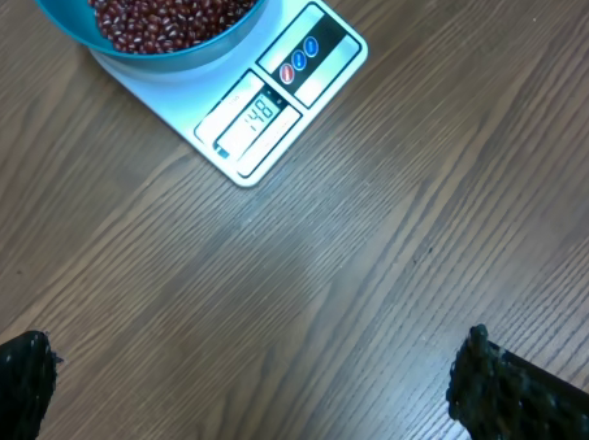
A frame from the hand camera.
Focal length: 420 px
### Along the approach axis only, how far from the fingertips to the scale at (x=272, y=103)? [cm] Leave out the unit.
25.7

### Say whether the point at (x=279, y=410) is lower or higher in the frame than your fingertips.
Lower.

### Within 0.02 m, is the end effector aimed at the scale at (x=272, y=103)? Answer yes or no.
Yes.

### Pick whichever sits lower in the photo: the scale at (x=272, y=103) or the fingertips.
The fingertips.

